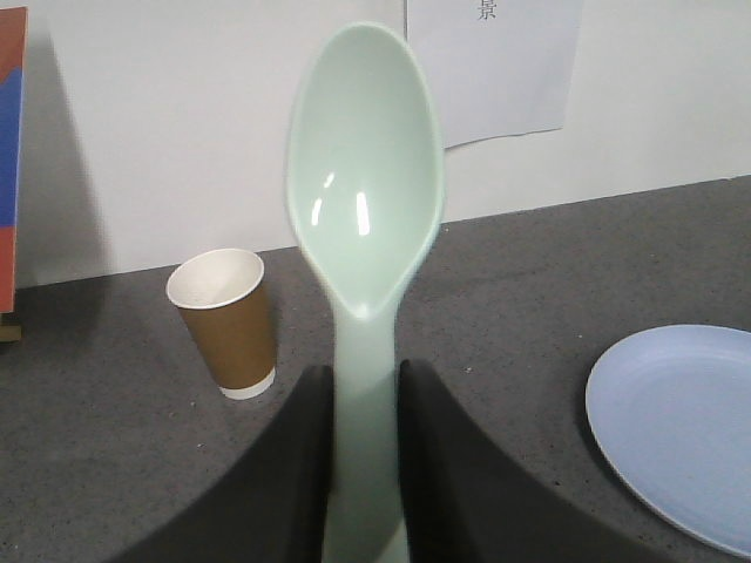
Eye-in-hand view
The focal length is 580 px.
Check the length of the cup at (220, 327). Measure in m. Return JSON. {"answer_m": 0.144}
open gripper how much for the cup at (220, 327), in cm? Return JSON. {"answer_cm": 7.2}
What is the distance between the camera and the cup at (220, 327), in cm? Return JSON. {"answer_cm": 50.3}
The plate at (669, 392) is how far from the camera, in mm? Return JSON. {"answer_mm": 508}
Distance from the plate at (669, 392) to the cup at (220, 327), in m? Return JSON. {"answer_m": 0.395}
